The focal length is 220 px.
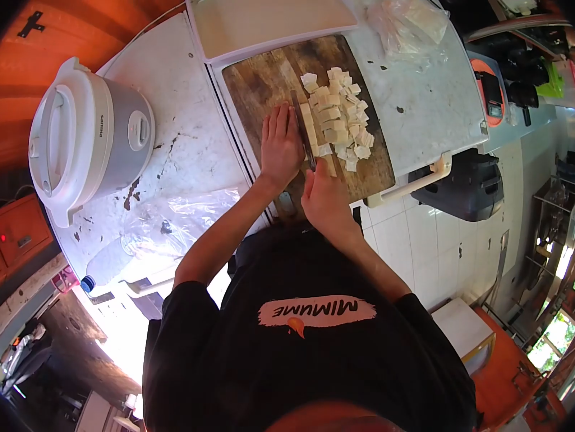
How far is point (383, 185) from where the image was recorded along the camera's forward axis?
49.3cm

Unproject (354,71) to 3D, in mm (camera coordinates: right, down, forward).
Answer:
(149, -327, 405)

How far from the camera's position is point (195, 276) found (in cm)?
33.9

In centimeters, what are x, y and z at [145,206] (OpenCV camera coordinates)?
(-36.2, -2.4, 47.9)

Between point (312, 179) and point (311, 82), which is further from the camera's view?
point (311, 82)

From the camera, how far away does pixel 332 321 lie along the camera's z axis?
0.747 ft

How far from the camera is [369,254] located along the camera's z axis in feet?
1.076

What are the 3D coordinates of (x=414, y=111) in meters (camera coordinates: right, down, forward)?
(0.329, -0.273, 0.461)

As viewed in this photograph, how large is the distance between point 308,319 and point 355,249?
0.445 feet

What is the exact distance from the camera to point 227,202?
1.616 ft

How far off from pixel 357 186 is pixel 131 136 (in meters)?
0.492

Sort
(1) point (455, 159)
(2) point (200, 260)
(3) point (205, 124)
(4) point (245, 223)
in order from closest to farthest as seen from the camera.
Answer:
1. (2) point (200, 260)
2. (4) point (245, 223)
3. (3) point (205, 124)
4. (1) point (455, 159)

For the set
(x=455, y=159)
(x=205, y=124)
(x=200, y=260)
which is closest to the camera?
(x=200, y=260)

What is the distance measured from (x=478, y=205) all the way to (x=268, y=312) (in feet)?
3.676

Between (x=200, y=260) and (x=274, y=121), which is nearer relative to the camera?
(x=200, y=260)

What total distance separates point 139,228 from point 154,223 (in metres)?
0.045

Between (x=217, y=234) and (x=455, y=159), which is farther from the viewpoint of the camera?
(x=455, y=159)

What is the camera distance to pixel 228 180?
48.3 centimetres

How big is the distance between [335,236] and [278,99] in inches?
12.14

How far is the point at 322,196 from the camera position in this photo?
1.060ft

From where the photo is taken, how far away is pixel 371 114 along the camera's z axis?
0.435 m

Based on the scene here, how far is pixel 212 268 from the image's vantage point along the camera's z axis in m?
0.355

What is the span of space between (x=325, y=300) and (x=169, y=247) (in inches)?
17.16
